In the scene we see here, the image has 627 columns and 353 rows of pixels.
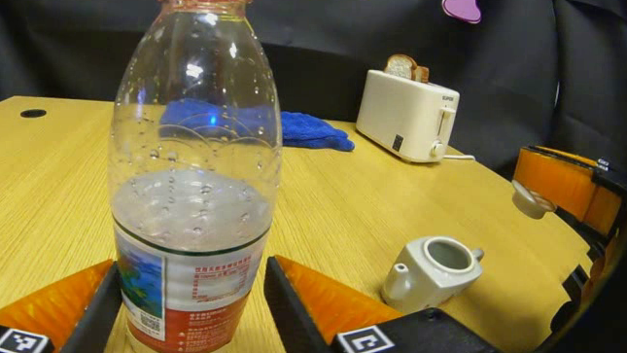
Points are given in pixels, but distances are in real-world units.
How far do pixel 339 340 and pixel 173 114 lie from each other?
8.8 cm

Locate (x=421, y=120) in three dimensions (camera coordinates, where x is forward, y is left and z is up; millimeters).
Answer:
(489, -184, 95)

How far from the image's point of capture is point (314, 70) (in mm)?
587

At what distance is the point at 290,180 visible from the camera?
368 millimetres

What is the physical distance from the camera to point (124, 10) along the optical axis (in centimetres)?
43.3

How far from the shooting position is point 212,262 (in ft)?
0.303

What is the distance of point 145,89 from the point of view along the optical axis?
0.237 ft

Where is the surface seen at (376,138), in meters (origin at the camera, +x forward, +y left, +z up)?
(0.573, -0.121, 0.075)

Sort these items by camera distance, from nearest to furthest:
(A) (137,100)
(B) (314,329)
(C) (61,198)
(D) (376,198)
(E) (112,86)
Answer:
1. (A) (137,100)
2. (B) (314,329)
3. (C) (61,198)
4. (D) (376,198)
5. (E) (112,86)

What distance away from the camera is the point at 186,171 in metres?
0.080

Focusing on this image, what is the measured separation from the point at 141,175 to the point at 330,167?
1.189ft

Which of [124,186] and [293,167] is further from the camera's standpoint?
[293,167]

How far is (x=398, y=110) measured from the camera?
51.9 centimetres

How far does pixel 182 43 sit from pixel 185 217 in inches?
2.24

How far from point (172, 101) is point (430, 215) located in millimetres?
360

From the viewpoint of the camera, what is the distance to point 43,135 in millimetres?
300

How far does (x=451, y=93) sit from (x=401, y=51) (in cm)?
21.5

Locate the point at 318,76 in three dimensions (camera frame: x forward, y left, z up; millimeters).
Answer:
(597, -19, 223)

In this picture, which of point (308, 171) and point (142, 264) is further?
point (308, 171)

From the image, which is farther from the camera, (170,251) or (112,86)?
(112,86)

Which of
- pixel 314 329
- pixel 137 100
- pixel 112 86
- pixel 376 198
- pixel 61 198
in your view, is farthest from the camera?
pixel 112 86

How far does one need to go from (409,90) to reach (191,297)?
19.18 inches

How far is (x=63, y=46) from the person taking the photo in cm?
42.1
